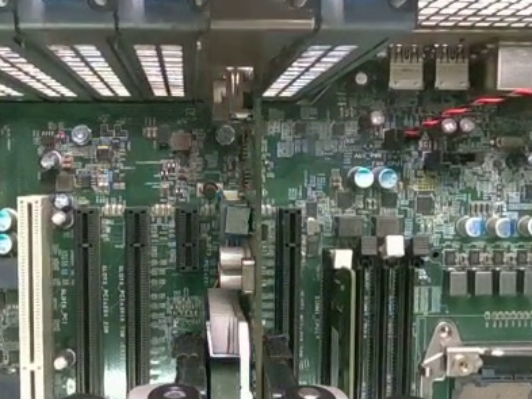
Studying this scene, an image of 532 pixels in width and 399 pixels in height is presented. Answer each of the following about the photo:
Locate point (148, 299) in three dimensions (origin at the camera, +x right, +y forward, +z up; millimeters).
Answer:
(-48, 215, -41)

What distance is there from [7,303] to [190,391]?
0.132m

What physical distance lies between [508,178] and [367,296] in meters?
0.078

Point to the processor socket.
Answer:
[505, 372]

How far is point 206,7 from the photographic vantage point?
109mm

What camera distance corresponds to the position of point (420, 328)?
0.763ft

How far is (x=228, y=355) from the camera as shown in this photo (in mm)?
133

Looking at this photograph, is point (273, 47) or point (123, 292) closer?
point (273, 47)

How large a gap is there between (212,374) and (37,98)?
13.1 cm

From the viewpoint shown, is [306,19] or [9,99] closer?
[306,19]

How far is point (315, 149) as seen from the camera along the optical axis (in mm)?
223

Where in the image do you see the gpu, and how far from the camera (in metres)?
(228, 333), 0.142 metres

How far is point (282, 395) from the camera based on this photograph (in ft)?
0.370

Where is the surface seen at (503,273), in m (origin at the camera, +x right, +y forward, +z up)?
(0.096, 0.230, -0.030)

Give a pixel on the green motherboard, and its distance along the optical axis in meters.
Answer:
[134, 157], 0.213 meters

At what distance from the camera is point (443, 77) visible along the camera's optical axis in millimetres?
213

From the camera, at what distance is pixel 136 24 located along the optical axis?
0.108 metres

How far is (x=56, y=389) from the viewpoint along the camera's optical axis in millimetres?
209

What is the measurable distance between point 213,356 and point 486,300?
0.483ft
